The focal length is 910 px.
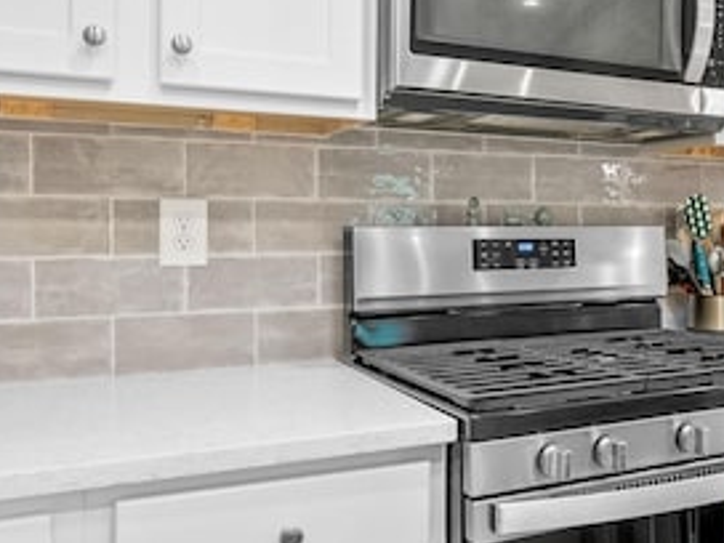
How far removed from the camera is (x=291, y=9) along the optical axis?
1.57m

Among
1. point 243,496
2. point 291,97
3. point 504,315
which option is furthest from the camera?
point 504,315

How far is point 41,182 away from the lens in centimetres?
176

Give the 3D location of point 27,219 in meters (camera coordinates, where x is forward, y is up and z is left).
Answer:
(1.75, 0.10, 0.57)

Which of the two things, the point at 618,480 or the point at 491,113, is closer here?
the point at 618,480

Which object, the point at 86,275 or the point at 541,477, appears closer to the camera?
the point at 541,477

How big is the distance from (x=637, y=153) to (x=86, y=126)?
48.9 inches

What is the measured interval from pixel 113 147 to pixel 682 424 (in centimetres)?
114

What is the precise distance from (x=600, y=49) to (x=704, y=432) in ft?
2.51

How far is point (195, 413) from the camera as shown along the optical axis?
1.47 metres

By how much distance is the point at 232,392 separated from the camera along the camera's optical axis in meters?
1.62

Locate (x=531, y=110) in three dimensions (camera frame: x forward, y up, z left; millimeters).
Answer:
(1722, 313, -328)

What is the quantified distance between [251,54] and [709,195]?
1.31 m

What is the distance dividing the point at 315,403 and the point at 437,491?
254 mm

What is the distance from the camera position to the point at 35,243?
5.77ft

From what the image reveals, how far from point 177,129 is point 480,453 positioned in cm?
88

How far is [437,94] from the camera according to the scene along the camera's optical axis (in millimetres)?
1608

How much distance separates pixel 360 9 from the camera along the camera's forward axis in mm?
1603

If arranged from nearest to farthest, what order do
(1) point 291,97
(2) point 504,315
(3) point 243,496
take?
(3) point 243,496
(1) point 291,97
(2) point 504,315

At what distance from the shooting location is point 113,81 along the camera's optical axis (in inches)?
59.3

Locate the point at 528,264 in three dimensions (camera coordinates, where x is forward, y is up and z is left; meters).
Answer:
(1.98, 0.01, -0.37)

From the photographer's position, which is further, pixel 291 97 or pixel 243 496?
pixel 291 97

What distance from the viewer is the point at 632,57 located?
1.74 metres
